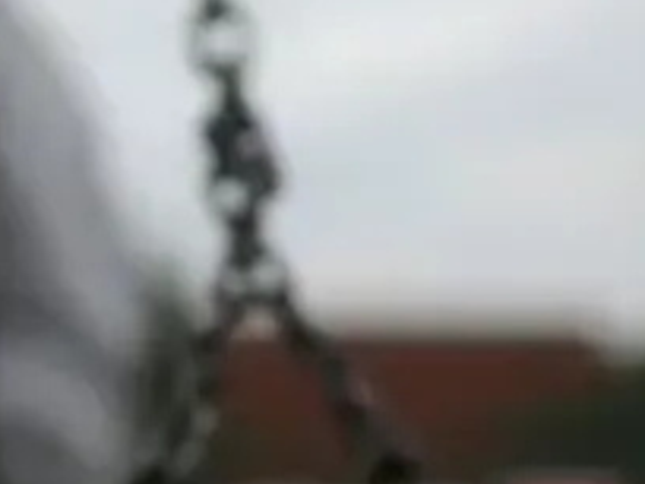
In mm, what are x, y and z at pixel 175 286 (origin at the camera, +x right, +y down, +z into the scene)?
(-206, 62, 3476)

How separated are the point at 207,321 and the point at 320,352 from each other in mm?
54

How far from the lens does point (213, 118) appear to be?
110 centimetres

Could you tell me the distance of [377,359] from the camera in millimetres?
5820

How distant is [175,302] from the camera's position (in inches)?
140

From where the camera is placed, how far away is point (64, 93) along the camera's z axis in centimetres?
122

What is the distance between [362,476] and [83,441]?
133 mm

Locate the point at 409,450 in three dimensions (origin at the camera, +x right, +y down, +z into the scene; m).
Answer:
(0.04, 0.10, 1.14)

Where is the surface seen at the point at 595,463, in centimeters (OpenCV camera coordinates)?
(56, 45, 509)

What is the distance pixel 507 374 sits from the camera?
576cm

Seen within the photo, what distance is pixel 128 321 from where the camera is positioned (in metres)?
1.24

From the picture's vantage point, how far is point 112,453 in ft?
4.07

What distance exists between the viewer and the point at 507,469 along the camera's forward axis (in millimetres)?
5170

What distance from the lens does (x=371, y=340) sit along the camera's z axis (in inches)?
229

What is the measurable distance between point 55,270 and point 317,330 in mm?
128
